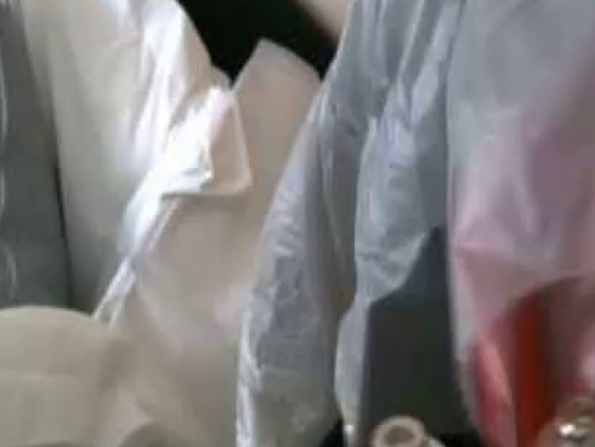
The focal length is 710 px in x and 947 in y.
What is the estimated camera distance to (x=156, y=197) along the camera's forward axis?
2.370 feet

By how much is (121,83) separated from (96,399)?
354 millimetres

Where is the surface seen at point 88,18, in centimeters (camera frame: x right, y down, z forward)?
(-21.9, -16.6, 80.1)

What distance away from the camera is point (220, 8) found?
2.822 ft

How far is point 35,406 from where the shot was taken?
18.76 inches

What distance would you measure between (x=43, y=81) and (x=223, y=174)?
0.23 meters

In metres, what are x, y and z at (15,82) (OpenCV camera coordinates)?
(-0.278, -0.108, 0.767)

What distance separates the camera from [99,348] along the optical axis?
1.713 ft

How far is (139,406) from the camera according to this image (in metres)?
0.52

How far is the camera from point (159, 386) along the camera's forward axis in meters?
0.54

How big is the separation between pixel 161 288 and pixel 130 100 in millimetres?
194

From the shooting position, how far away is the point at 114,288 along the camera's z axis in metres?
0.67

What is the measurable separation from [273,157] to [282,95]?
0.283ft

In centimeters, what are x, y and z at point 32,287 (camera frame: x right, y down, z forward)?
(-24.2, 4.3, 72.4)

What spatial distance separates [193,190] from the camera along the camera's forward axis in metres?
0.70

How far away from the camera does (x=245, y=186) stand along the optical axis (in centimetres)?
71.6
